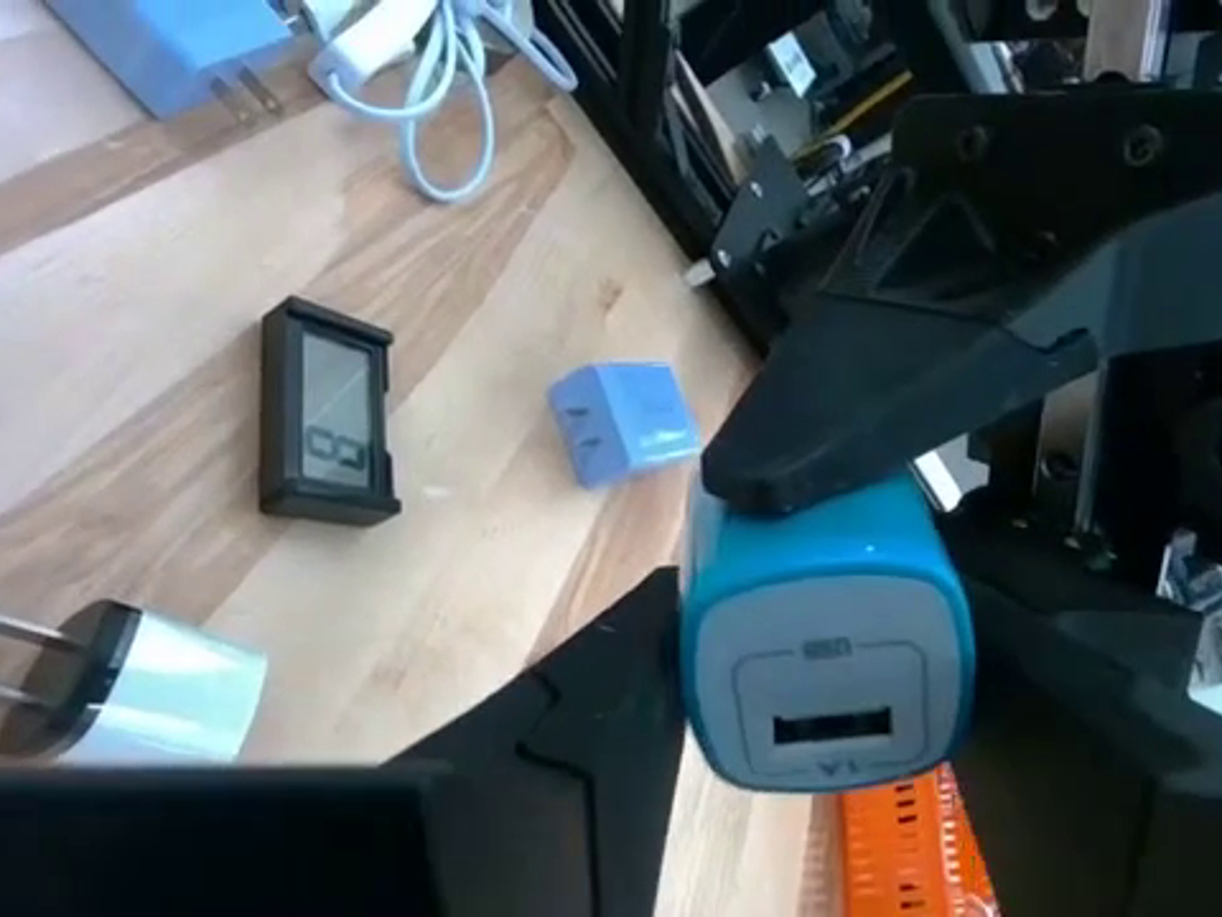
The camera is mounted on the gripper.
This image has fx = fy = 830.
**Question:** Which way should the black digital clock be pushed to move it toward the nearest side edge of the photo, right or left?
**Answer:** left

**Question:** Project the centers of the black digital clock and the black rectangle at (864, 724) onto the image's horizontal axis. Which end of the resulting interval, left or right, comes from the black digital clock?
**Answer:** left

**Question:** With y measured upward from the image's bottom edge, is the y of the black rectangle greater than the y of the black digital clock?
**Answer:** no

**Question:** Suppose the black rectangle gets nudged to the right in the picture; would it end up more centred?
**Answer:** no

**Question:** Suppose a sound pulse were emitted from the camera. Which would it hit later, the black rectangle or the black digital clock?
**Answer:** the black digital clock

